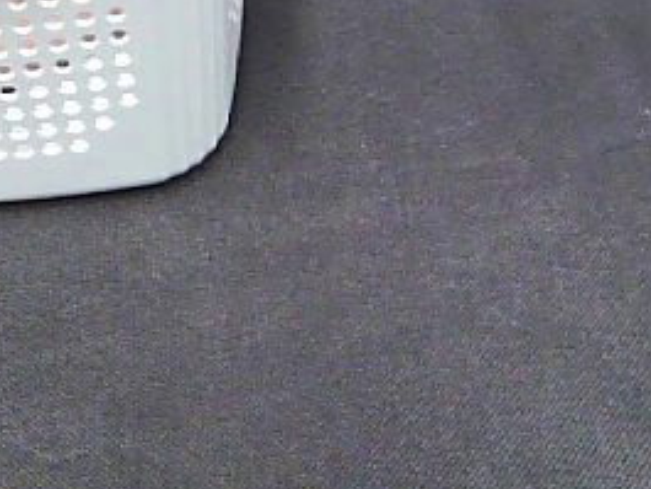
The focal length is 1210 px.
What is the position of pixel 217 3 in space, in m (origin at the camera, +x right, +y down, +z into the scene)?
(-0.037, -0.083, 0.415)

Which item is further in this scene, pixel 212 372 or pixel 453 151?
pixel 453 151

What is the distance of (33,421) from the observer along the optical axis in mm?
410

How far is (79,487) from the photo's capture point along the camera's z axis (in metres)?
0.395

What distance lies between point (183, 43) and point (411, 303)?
0.123m

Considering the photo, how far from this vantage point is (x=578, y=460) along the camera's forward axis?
1.314 feet

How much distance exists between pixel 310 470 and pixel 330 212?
0.359 ft

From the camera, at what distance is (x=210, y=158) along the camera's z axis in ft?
1.584

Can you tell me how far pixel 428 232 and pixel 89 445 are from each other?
0.487 ft

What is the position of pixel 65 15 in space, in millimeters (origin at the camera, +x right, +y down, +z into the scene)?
(-85, -75, 390)

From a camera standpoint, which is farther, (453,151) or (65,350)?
(453,151)

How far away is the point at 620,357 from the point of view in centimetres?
42.5

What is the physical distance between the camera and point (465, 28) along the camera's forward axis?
0.531m

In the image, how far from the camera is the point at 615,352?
0.426 metres

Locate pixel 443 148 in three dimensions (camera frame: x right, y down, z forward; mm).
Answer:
(47, -38, 487)

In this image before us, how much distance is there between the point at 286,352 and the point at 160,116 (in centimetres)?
9.7

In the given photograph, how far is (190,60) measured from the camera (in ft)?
1.387

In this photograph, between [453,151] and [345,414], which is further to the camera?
[453,151]

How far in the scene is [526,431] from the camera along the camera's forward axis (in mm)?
407

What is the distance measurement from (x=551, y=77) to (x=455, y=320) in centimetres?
13.4

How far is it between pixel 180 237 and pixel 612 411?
16.7 centimetres
